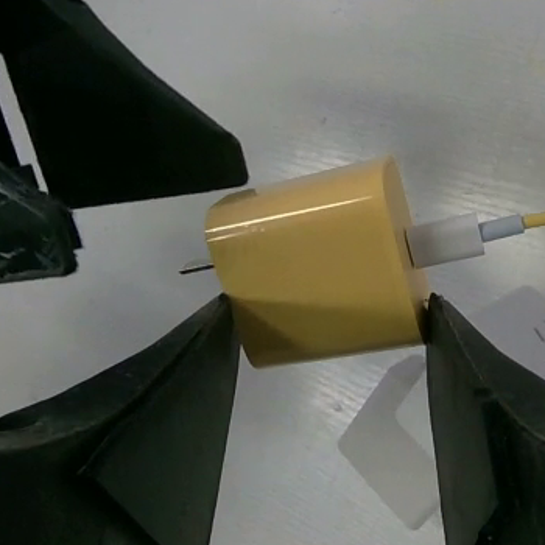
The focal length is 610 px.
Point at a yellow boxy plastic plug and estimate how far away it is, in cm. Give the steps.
Location: (318, 276)
Endpoints: (225, 292), (407, 249)
Span in pixels = √((407 − 225)² + (292 − 249)²) = 187 px
Physical span ≈ 4.2 cm
Distance from the camera = focal length × physical span ÷ span in pixels = 610 × 4.2 ÷ 187 = 13.7 cm
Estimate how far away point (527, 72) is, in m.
0.310
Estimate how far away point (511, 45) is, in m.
0.316
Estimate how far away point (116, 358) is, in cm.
40.2
